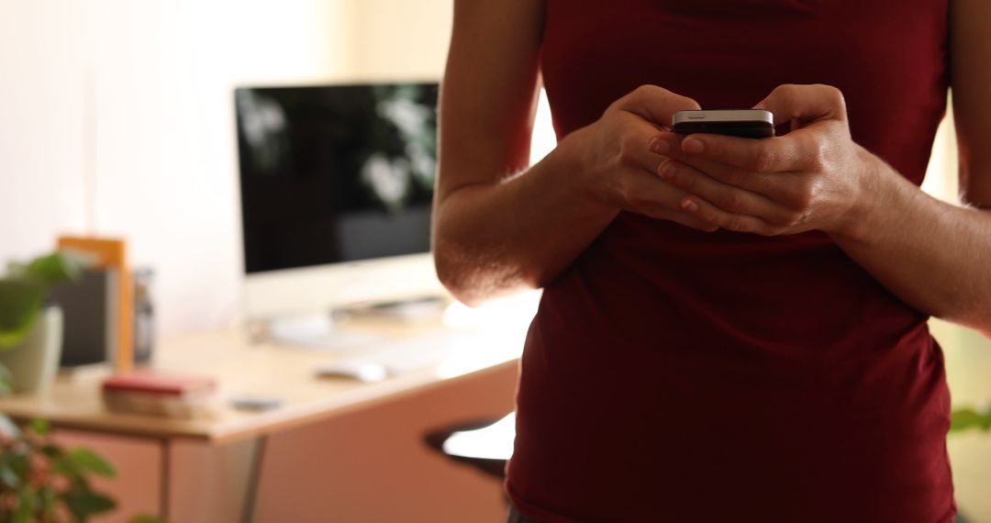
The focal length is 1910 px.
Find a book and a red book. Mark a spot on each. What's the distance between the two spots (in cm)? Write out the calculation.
Book: at (161, 395), depth ~ 289.4 cm
Red book: at (160, 384), depth ~ 290.1 cm
Offset across the image ~ 1.5 cm
Depth offset = 290.1 - 289.4 = 0.7 cm
Distance = sqrt(offset across the image**2 + depth offset**2) = sqrt(1.5**2 + 0.7**2) = 1.7 cm
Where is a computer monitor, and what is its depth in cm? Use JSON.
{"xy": [336, 194], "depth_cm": 362.5}
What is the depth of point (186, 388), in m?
2.88
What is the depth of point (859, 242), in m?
1.82
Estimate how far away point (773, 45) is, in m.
1.88
